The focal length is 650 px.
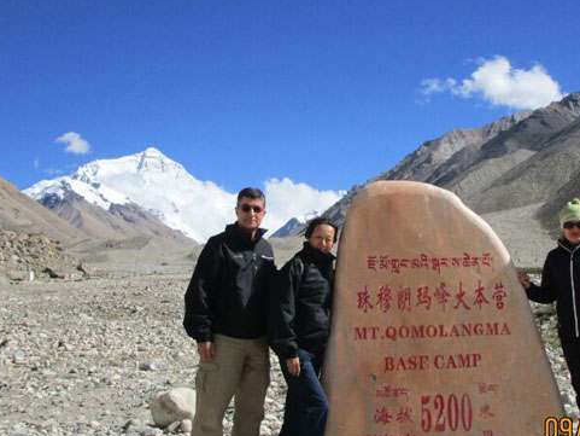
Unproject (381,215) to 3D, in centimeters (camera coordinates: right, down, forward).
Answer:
(83, -2, 581)

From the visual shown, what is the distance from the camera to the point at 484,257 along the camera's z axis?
5722 mm

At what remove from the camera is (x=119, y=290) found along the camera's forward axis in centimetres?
2673

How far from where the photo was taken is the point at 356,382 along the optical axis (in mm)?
5510

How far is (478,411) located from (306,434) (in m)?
1.53

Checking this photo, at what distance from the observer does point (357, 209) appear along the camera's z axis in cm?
579

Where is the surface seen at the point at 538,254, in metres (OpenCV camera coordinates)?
(21.86, 3.21, 55.30)

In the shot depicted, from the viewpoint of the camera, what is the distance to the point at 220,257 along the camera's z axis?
203 inches

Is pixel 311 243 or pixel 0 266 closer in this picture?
pixel 311 243

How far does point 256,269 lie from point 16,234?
132 feet

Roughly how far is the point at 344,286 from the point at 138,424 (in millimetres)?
3459

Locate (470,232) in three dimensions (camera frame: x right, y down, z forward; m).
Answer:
(1.64, 0.13, 5.77)

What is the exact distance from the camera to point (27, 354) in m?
11.9

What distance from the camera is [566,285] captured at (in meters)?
5.21

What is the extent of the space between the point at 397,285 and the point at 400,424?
1.18m

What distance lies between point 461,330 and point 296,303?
60.0 inches

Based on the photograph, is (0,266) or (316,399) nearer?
(316,399)

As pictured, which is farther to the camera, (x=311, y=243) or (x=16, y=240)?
(x=16, y=240)

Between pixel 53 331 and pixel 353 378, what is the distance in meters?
11.0

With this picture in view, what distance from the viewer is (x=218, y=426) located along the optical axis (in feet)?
16.8

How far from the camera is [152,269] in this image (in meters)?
71.2
